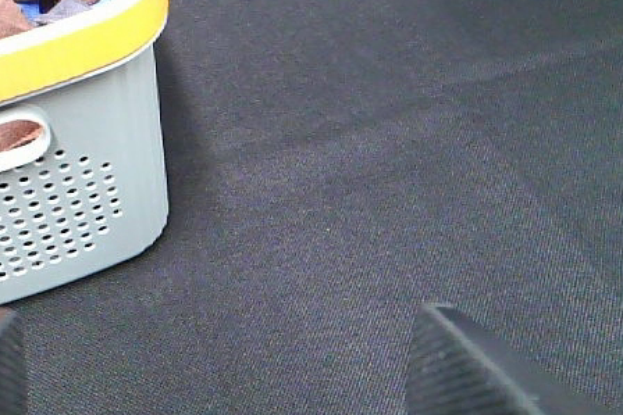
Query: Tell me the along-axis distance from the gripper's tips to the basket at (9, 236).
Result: About 8.9 inches.
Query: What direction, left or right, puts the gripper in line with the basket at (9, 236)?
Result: Left.
